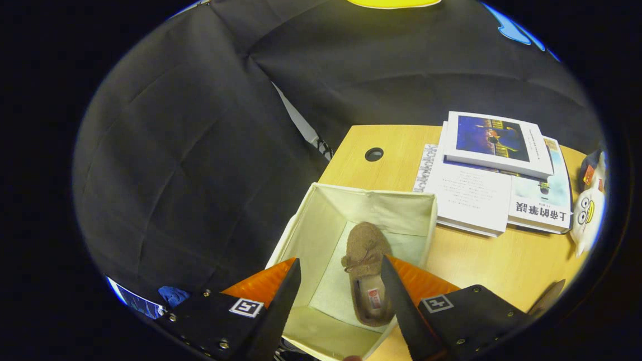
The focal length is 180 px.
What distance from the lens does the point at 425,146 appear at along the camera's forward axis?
41.0cm

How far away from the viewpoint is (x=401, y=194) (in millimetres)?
211

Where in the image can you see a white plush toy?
(588, 216)

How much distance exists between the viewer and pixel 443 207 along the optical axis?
9.97 inches

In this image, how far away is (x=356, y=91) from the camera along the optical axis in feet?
1.872

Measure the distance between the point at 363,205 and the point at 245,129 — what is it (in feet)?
2.053

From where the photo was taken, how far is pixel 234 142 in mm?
675

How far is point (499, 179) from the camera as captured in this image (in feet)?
0.690

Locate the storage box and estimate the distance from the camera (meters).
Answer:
[325,203], 0.326 meters

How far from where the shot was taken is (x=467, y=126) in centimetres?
28.7

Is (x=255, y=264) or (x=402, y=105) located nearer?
(x=402, y=105)

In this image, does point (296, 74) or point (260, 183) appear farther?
point (260, 183)

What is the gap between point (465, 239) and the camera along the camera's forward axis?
250mm

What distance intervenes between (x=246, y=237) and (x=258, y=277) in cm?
76.2

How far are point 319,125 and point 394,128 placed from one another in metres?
0.393

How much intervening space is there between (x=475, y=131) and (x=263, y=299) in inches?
17.59

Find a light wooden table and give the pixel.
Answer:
(497, 264)

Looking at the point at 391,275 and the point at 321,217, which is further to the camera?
the point at 321,217

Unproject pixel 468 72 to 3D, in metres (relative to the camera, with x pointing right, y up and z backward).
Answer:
(0.383, 0.350, -0.285)

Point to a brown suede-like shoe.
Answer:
(367, 270)

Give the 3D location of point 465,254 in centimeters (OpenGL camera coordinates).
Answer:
(26.0, -15.5, -23.2)
